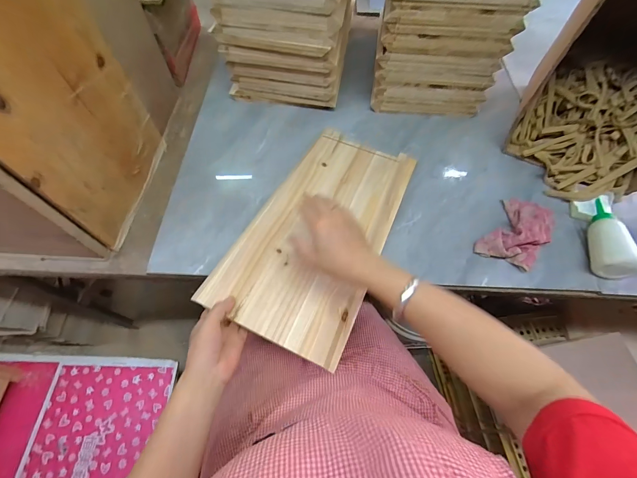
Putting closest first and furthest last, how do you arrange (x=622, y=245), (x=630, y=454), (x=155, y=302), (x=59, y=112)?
(x=630, y=454) → (x=59, y=112) → (x=622, y=245) → (x=155, y=302)

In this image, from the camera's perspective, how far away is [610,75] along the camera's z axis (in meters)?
0.566

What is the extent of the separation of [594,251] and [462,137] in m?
0.342

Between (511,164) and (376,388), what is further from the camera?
(511,164)

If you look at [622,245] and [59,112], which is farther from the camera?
[622,245]

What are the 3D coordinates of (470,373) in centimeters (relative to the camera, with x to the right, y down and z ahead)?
(15.8, 14.1, 30.7)

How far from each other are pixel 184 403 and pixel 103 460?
45.3 centimetres

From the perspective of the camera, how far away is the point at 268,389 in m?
0.487

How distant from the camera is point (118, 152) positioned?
53.3 cm

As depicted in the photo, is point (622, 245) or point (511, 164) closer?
point (622, 245)

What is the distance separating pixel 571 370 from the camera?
0.588 metres

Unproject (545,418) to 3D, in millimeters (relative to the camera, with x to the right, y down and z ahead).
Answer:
(185, 147, 240)

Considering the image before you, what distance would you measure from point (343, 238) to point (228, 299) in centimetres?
21.0

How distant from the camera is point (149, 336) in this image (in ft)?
3.775

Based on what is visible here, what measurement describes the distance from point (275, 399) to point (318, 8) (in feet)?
2.191

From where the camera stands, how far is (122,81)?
0.533 meters

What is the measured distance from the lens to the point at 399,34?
1.895 ft

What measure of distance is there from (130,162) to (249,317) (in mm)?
387

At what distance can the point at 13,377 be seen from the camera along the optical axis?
0.641 metres

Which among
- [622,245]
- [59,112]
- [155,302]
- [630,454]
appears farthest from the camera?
[155,302]

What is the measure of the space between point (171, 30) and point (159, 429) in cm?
82.5

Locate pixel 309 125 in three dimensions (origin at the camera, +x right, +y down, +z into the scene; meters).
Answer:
(-0.022, -0.266, 0.701)

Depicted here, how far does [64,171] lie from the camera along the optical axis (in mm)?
426
